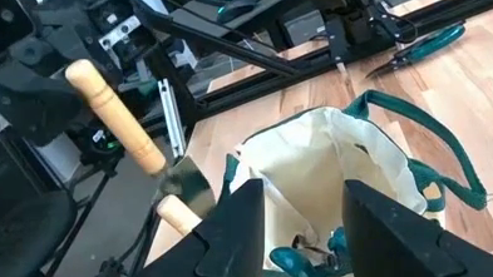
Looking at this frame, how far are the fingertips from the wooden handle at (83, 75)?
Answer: 19.2 centimetres.
